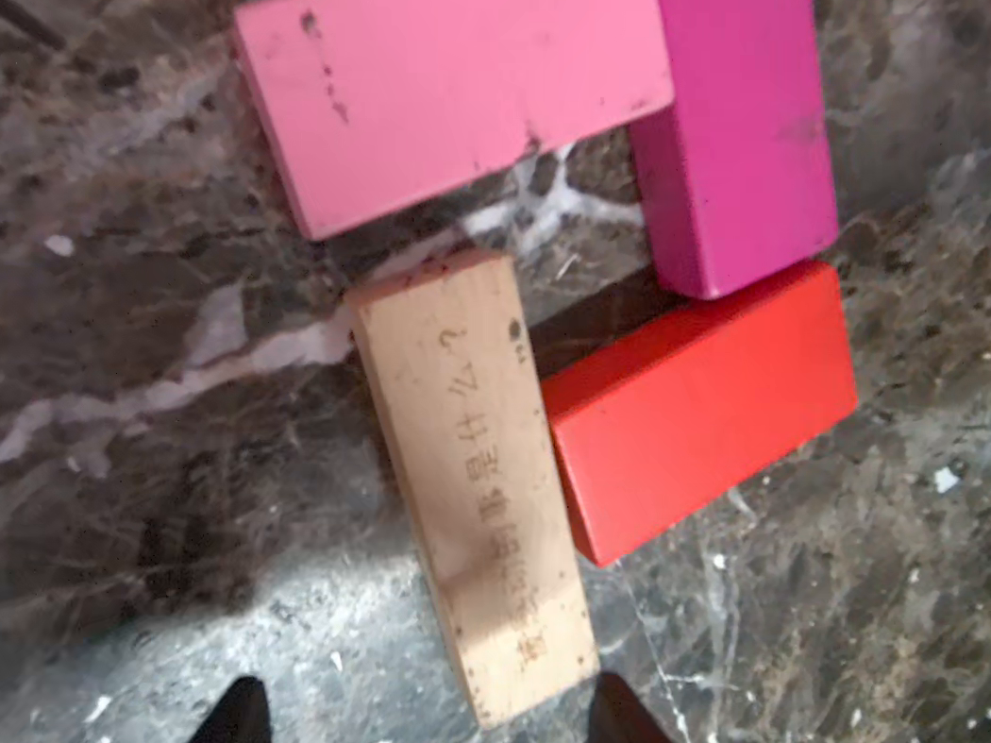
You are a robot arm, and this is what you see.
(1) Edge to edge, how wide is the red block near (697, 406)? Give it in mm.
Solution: 32
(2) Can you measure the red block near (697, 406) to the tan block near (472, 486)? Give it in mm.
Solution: 43
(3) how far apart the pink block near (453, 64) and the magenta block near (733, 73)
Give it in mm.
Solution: 48
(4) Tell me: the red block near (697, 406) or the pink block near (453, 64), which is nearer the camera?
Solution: pink block
